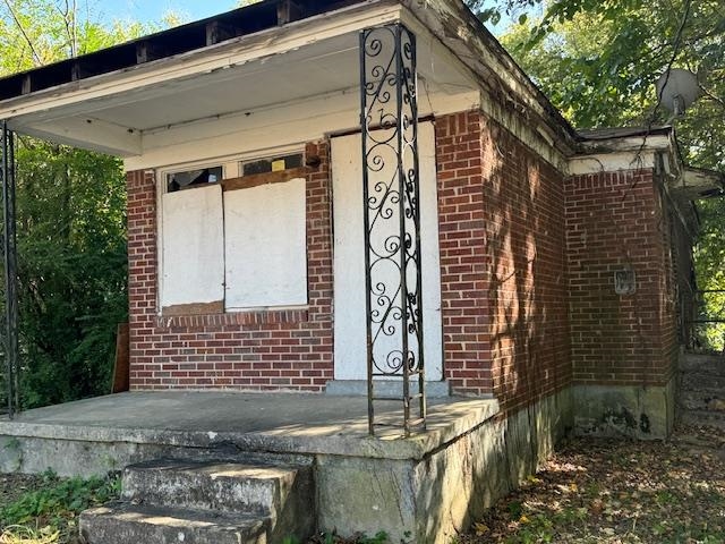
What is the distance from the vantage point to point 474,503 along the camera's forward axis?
468 centimetres

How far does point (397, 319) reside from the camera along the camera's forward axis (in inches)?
209

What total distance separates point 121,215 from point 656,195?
729 cm

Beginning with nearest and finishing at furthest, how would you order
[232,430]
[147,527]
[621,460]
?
[147,527] → [232,430] → [621,460]

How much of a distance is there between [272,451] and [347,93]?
328 cm

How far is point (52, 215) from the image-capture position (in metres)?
8.84

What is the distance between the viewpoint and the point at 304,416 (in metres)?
4.79

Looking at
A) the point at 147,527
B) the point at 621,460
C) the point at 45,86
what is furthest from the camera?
the point at 621,460

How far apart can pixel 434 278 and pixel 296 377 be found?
65.7 inches

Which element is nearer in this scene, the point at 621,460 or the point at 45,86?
the point at 45,86

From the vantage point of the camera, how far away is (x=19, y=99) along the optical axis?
17.6ft

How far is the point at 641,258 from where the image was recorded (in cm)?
738

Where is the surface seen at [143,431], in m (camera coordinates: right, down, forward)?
(-1.59, 1.15, 4.64)

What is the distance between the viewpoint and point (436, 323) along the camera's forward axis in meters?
5.41

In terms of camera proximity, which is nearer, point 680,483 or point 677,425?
point 680,483

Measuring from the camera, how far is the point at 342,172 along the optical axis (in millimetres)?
5969

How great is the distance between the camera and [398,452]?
3787 millimetres

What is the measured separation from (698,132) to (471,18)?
972cm

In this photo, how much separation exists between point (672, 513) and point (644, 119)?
7.99 meters

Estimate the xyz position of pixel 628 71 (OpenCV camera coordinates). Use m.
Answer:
(3.78, -2.85, 9.14)

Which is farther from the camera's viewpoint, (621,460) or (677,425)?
(677,425)

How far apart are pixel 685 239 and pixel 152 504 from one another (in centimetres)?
1118

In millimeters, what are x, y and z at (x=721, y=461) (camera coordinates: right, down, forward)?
(3580, 1895, 6406)
